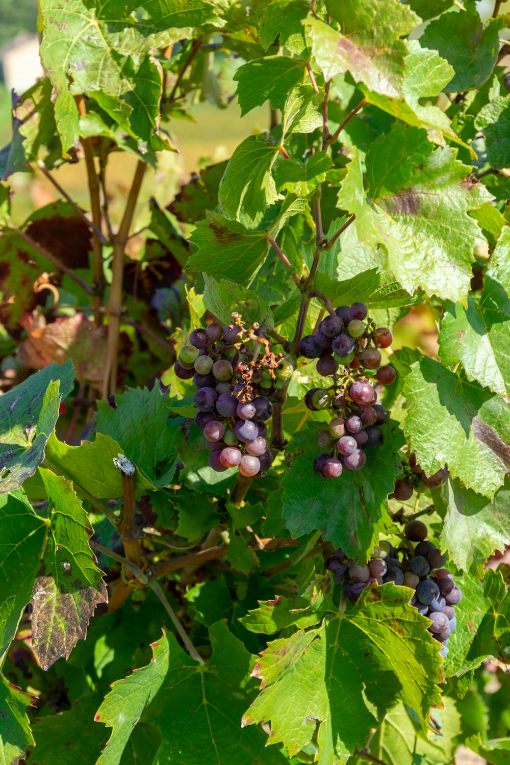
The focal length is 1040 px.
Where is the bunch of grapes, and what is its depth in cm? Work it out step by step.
Pixel: (348, 387)
Edge pixels: (340, 474), (354, 303)
Apparent span = √((354 − 340)² + (474 − 303)²) = 172 px
True span ≈ 10.6 cm
Distance = focal length × true span ÷ apparent span = 1040 × 10.6 ÷ 172 = 64.1 cm
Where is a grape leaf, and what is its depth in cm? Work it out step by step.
Pixel: (64, 575)
Edge pixels: (50, 665), (69, 482)
Apparent span = √((69 − 50)² + (665 − 482)²) = 184 px
True span ≈ 12.1 cm
Distance = focal length × true span ÷ apparent span = 1040 × 12.1 ÷ 184 = 68.4 cm
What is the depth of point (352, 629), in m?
0.71
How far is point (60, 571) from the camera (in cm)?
69.0
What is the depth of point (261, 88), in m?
0.66
